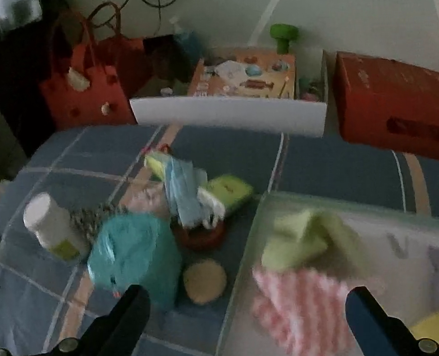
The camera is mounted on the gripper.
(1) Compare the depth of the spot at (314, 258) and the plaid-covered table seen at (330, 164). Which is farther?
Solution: The plaid-covered table seen at (330, 164).
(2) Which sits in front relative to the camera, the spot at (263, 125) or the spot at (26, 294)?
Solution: The spot at (26, 294).
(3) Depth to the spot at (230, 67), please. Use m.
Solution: 0.606 m.
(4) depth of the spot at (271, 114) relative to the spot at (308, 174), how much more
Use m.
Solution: 0.106 m.
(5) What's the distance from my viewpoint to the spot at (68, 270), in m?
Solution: 0.339 m.
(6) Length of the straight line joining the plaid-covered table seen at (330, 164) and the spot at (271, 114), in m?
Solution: 0.156 m.
